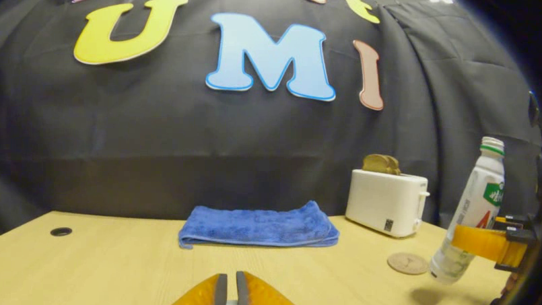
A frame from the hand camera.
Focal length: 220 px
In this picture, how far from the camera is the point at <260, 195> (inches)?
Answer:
That's 22.9 inches.
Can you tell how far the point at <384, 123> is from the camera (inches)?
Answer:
It's 28.9 inches away.
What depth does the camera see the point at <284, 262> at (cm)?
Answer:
Approximately 34.6 centimetres.
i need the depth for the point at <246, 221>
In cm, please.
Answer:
The depth is 48.0 centimetres.
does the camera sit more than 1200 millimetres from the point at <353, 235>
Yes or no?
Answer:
No
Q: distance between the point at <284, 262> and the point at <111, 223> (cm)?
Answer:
About 45.4 centimetres.
